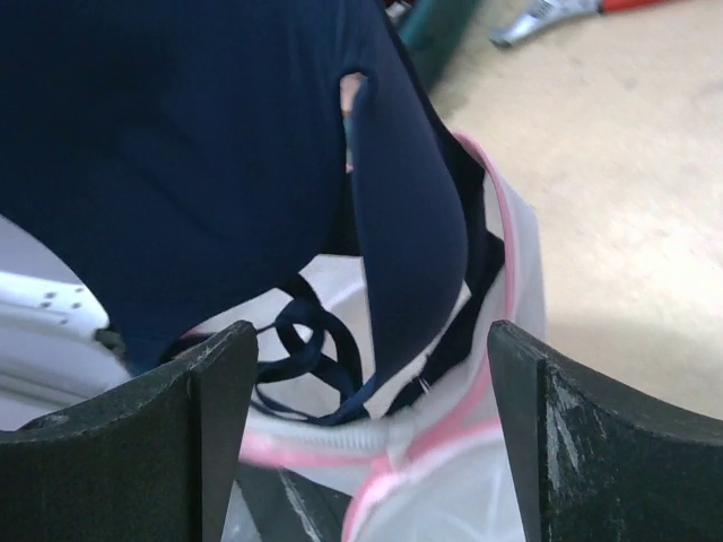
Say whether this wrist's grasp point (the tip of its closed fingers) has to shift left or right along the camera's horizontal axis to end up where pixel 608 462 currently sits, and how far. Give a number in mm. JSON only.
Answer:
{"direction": "right", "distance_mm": 34}

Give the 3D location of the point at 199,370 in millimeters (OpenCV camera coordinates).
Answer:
(-34, 21, 102)

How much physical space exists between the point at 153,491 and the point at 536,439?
76 mm

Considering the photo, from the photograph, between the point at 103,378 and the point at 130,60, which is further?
the point at 103,378

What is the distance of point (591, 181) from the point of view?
369 mm

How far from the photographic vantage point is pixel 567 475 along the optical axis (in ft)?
0.288

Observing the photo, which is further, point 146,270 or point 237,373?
point 146,270

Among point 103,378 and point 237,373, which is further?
point 103,378

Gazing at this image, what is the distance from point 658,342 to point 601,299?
4.6 cm

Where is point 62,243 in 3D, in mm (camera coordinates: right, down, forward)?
(-98, -9, 163)

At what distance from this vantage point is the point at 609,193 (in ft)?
1.157

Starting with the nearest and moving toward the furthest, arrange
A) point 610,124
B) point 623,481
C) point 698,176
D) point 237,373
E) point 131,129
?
1. point 623,481
2. point 237,373
3. point 131,129
4. point 698,176
5. point 610,124

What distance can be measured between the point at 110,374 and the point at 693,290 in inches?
31.59

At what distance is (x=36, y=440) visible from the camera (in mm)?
57

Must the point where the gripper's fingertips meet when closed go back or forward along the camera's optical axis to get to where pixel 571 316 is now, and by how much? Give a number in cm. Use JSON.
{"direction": "forward", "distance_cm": 18.0}

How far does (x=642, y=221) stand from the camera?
0.325 meters

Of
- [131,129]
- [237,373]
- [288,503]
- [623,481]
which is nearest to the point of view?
[623,481]

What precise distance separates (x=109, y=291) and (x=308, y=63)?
105mm

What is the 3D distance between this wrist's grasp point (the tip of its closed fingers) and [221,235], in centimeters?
6.2

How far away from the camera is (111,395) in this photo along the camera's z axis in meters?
0.087

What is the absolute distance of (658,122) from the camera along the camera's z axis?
1.157 feet

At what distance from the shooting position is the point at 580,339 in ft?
1.041

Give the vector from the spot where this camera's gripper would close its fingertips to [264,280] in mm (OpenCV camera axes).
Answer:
(-38, -14, 28)

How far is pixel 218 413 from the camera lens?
114 millimetres

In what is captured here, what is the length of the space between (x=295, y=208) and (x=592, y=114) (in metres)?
0.331

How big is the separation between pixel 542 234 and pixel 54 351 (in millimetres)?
713

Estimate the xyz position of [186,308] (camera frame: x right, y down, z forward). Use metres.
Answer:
(-0.063, 0.014, 0.180)
